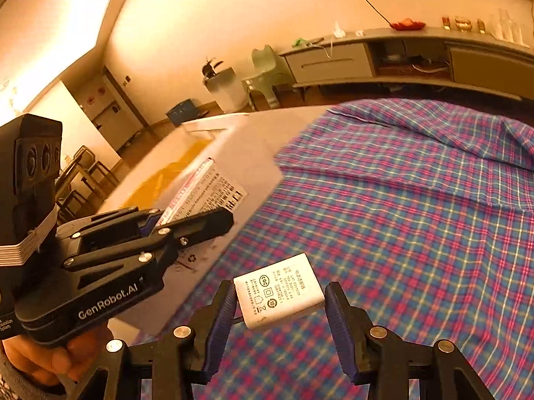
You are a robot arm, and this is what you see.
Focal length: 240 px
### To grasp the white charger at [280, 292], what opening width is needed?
4.1 cm

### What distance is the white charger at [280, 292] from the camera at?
11.5 cm

